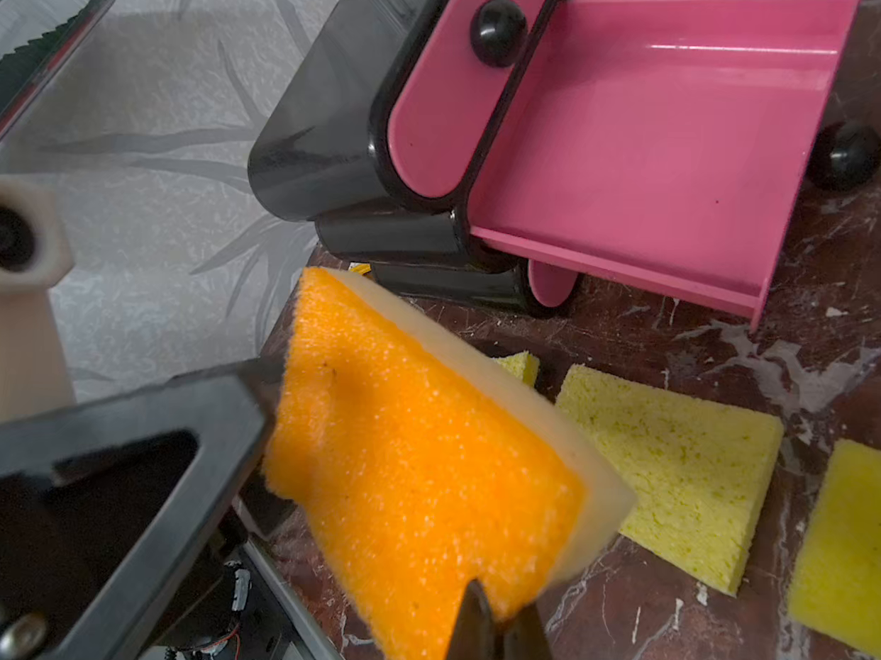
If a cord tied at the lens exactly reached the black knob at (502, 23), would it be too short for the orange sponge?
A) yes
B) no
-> B) no
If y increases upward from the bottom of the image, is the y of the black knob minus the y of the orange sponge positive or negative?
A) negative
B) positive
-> B) positive
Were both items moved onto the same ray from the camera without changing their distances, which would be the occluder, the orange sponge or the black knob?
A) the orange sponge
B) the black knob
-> A) the orange sponge
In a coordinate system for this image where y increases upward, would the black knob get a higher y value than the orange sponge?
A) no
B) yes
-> B) yes
